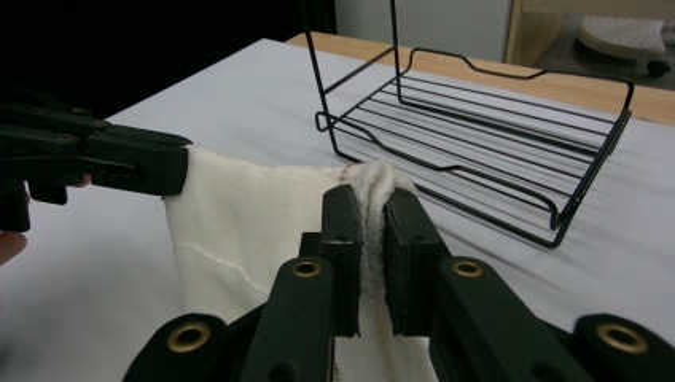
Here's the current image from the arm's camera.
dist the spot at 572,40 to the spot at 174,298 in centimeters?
Roughly 201.4 cm
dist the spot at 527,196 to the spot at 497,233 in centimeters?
Roughly 4.5 cm
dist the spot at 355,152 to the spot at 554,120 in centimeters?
Roughly 18.7 cm
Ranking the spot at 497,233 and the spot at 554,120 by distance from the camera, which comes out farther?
The spot at 554,120
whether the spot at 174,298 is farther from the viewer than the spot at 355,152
Nope
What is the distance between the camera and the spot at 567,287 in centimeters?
Roughly 20.3 cm
